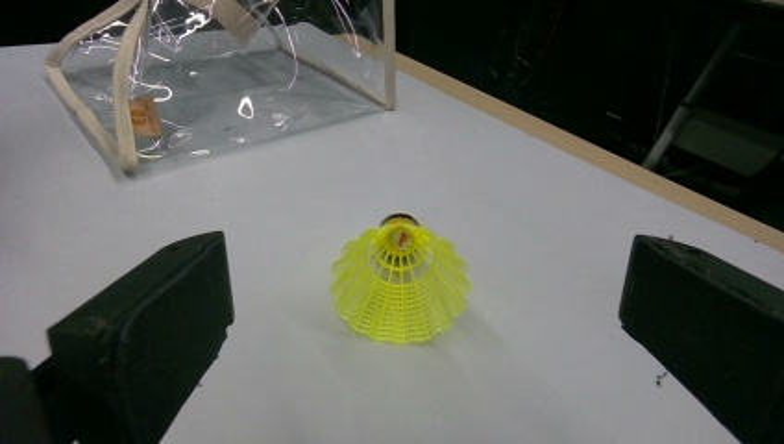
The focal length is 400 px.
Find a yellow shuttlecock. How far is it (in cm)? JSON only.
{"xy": [402, 285], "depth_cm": 22.5}
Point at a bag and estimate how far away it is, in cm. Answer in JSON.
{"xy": [189, 78], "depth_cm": 37.4}
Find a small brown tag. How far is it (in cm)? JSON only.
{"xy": [145, 119], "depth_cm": 28.8}
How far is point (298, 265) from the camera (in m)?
0.233
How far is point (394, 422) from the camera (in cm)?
17.2
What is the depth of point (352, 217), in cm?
27.3
